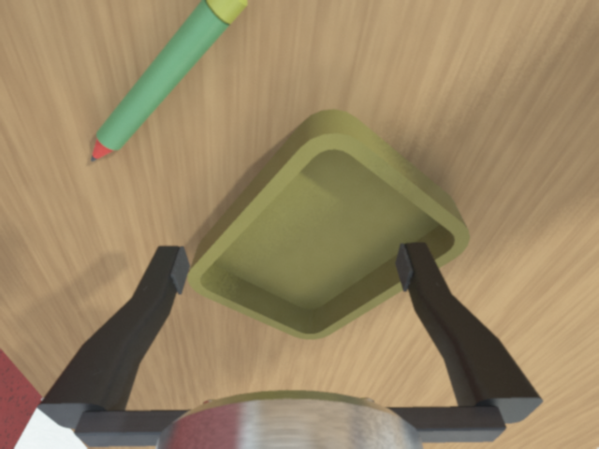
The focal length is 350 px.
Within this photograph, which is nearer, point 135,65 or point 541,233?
point 135,65

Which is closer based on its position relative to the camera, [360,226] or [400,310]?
[360,226]

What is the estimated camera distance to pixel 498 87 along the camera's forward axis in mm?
143

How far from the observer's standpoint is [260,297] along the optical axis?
225mm

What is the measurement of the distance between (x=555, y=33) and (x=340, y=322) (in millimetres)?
174

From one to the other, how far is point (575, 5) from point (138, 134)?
0.180 m

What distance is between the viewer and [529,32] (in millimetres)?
130

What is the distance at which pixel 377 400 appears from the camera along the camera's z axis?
13.77 inches

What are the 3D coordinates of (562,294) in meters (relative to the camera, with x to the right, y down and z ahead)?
(0.173, 0.046, 0.231)

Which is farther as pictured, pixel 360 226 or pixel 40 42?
pixel 360 226

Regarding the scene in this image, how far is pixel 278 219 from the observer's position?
0.190 metres

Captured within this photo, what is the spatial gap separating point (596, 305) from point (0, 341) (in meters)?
0.456

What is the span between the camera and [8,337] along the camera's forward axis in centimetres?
28.6

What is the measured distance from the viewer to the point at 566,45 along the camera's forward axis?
13.2 centimetres

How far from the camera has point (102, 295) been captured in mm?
245

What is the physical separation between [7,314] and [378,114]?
301mm

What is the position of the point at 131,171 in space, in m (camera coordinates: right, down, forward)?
(-0.084, -0.026, 0.176)
